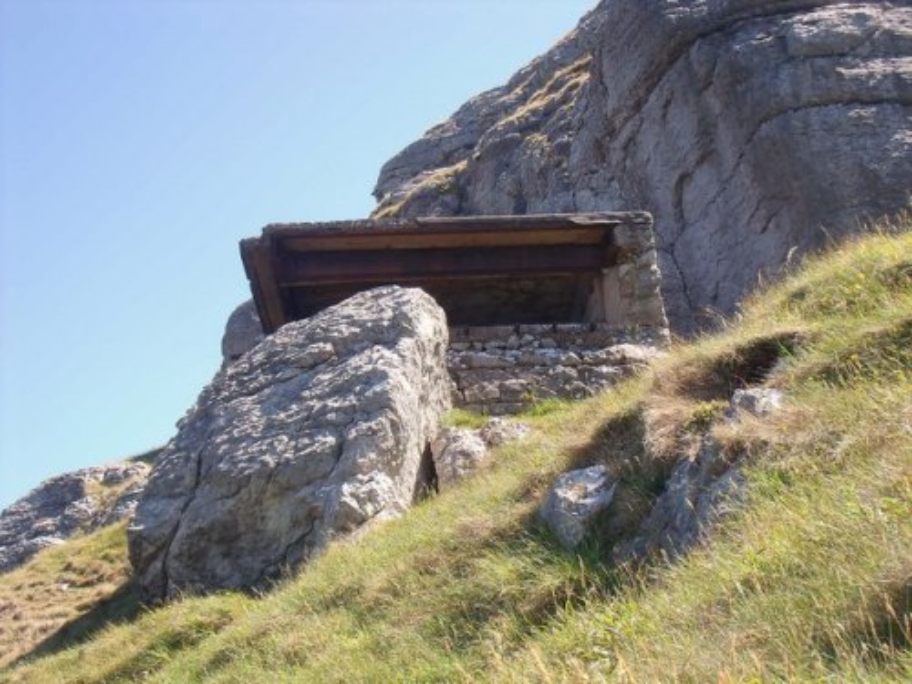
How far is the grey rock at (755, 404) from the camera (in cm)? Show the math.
Edges: (729, 404), (783, 399)
Real span ≈ 27.3 cm
Apparent span = √((783 - 729)² + (404 - 399)²) = 54 px
Focal length ≈ 1000 px
Distance = focal length × real span / apparent span = 1000 × 27.3 / 54 = 505.6 cm
